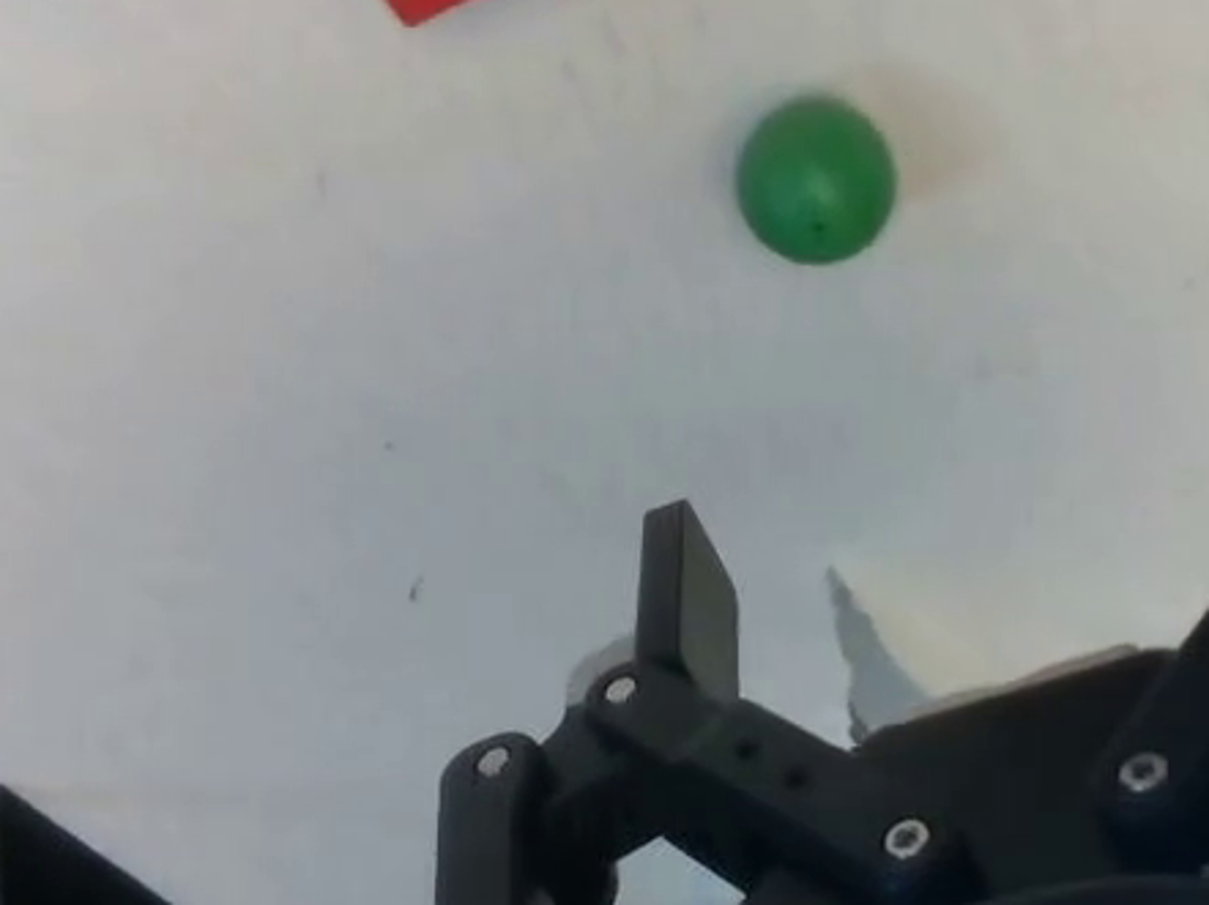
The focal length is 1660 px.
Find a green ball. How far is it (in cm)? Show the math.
Pixel: (819, 165)
Edge pixels: (779, 108), (853, 255)
Apparent size = sqrt((853 - 779)^2 + (255 - 108)^2) = 165 px
Real size ≈ 4.3 cm
Distance from the camera = focal length * real size / apparent size = 1660 * 4.3 / 165 = 43.3 cm
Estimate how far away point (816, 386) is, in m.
0.54
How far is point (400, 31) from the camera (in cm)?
44.8
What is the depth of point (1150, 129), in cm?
47.4
